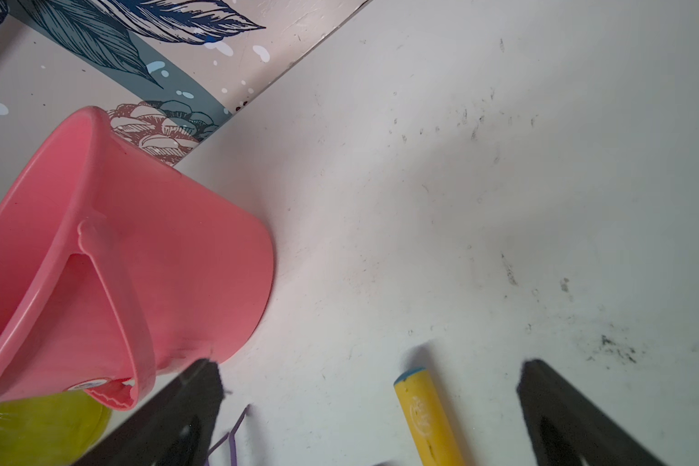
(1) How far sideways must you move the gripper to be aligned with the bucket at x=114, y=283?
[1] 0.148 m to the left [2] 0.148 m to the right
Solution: [1] 0.148 m to the left
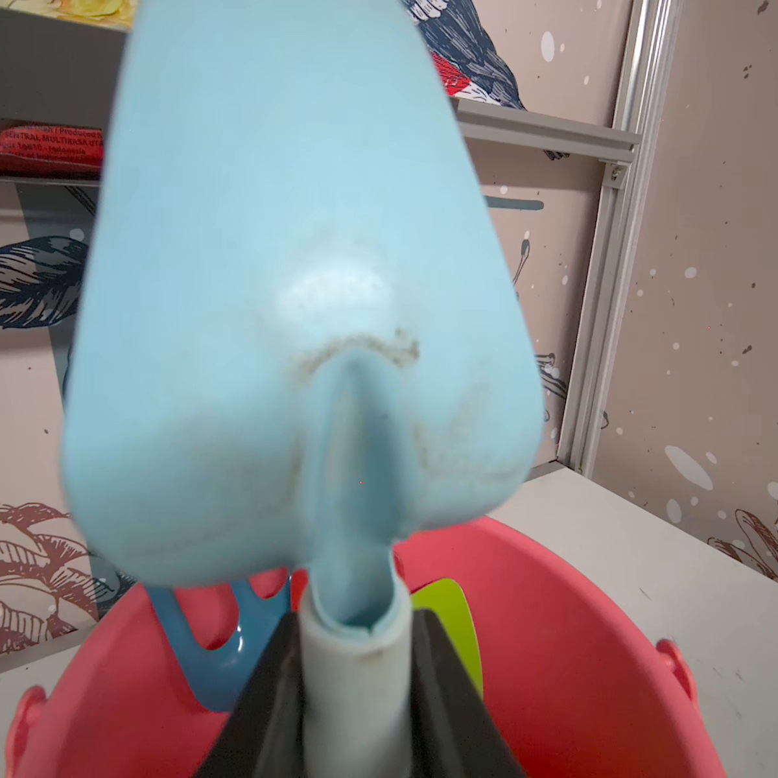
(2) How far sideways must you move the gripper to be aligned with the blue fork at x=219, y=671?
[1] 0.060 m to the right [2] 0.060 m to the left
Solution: [2] 0.060 m to the left
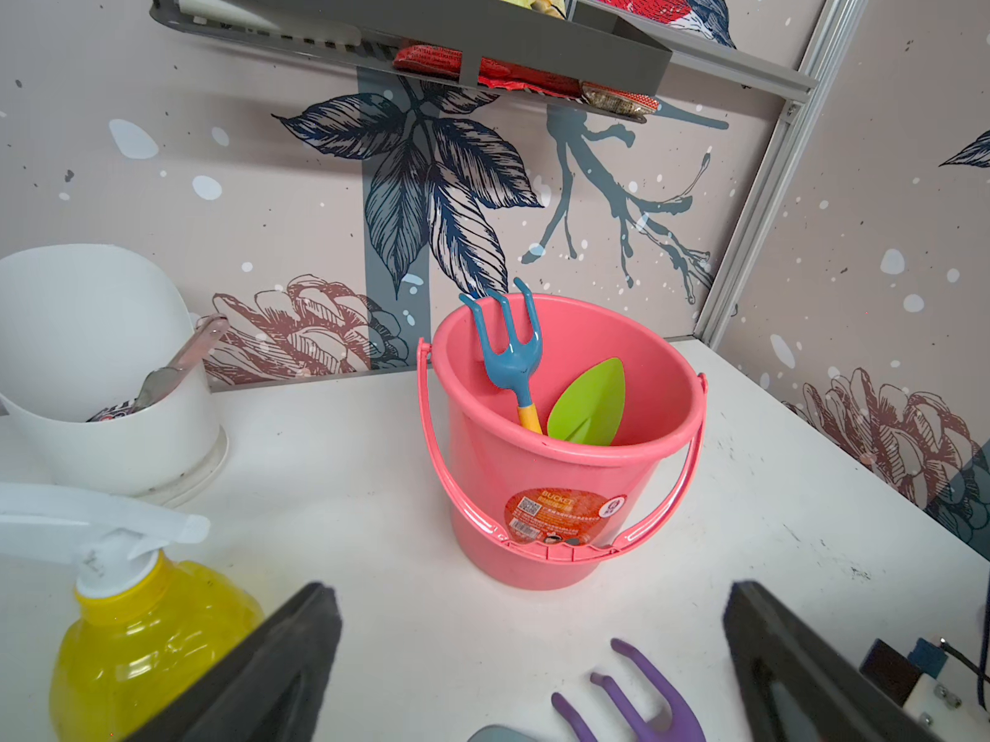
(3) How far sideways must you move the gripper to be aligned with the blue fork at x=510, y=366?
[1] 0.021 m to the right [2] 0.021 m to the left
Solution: [2] 0.021 m to the left
